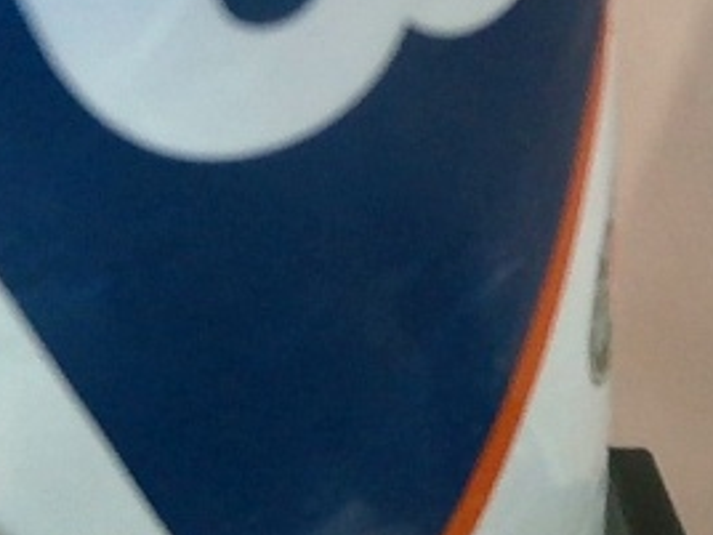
The surface at <485, 504> and the surface at <352, 443> sit about 1.8 centimeters from each other.
In this photo, of the surface at <631, 259> and the can at <246, 155>, the one closer to the camera is the can at <246, 155>.
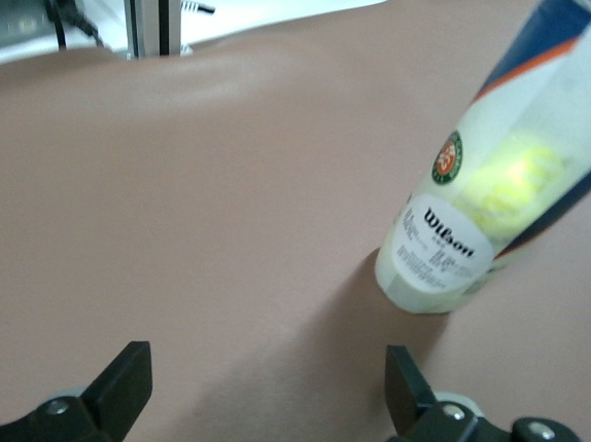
The ball at <514, 178> and the surface at <454, 373> sit about 14.6 centimeters from each other.
In this photo, of the can at <496, 205> and the surface at <303, 96>, the one closer to the camera is the can at <496, 205>.
